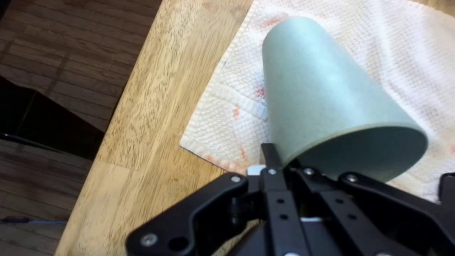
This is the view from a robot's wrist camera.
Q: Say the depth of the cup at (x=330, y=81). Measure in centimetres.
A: It's roughly 14.3 centimetres from the lens.
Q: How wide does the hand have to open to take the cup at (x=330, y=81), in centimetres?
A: 7.1 centimetres
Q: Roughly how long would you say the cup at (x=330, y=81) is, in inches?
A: Probably 5.0 inches.
